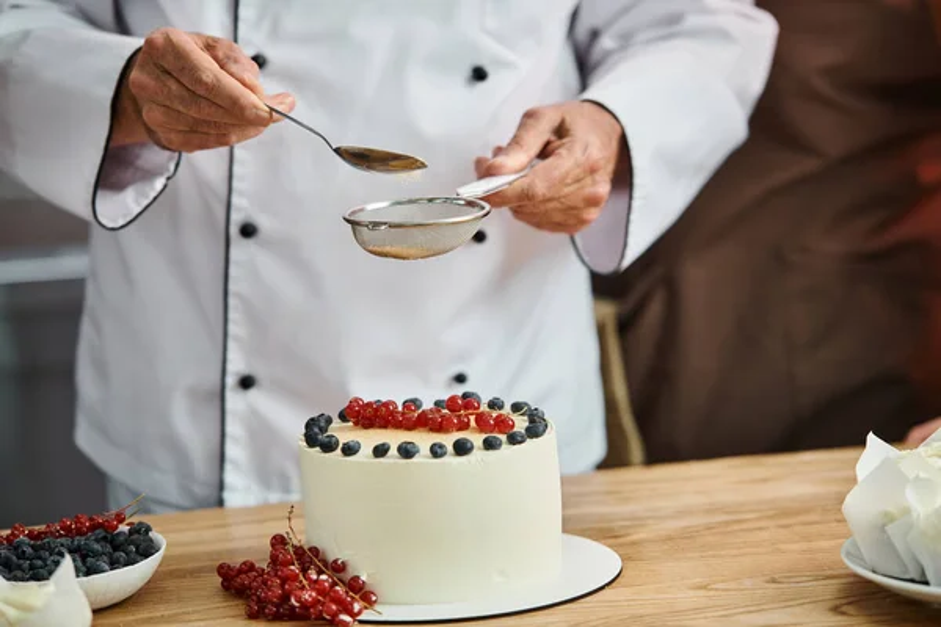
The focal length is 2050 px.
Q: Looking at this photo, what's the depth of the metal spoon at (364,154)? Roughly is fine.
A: approximately 4 feet
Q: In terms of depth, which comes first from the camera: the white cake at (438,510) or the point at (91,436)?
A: the white cake at (438,510)
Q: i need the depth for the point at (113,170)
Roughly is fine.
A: approximately 5 feet
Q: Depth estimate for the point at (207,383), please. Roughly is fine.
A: approximately 5 feet
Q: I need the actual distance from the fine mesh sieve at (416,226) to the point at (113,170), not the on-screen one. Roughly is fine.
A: approximately 1 foot
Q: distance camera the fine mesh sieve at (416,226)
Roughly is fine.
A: approximately 4 feet
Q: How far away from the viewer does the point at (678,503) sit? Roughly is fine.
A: approximately 5 feet
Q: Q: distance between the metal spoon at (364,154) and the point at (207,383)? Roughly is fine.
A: approximately 1 foot
